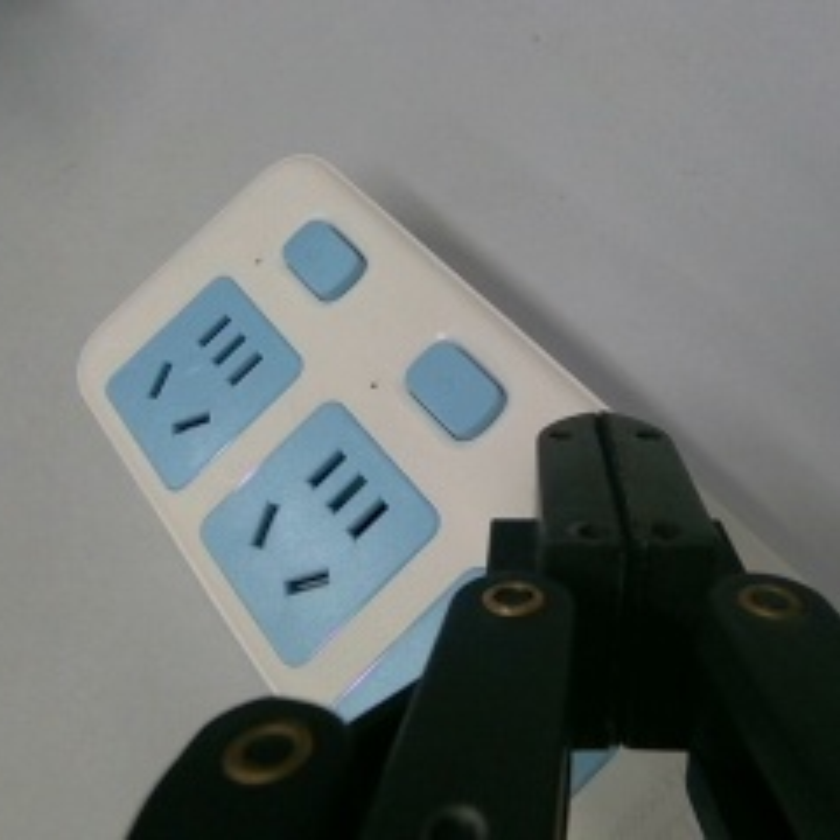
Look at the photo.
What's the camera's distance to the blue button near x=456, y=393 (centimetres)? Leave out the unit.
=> 12.7
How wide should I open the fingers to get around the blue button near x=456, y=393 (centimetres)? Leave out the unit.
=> 1.1
